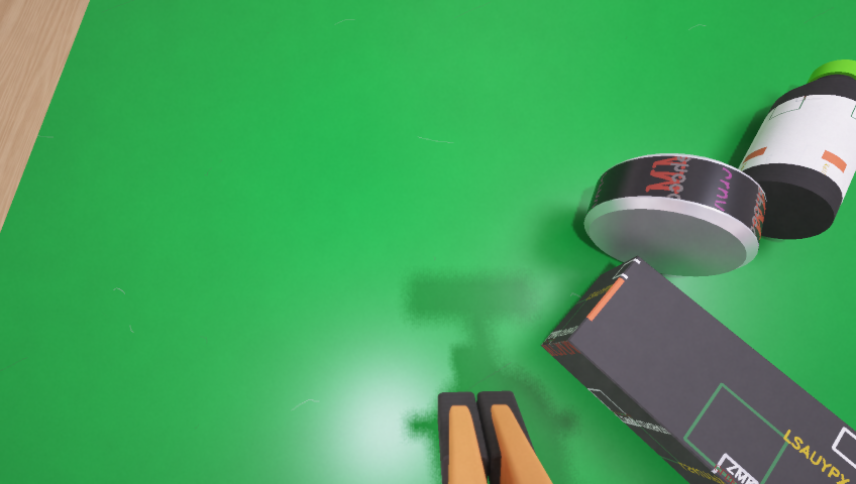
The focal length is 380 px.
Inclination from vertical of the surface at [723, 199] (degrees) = 86
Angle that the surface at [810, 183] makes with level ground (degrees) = 9
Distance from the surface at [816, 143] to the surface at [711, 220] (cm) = 11.9
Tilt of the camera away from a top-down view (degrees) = 18
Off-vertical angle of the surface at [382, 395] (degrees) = 90
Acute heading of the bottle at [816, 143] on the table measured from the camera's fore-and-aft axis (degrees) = 35
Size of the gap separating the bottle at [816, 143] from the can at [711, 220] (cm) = 3.1
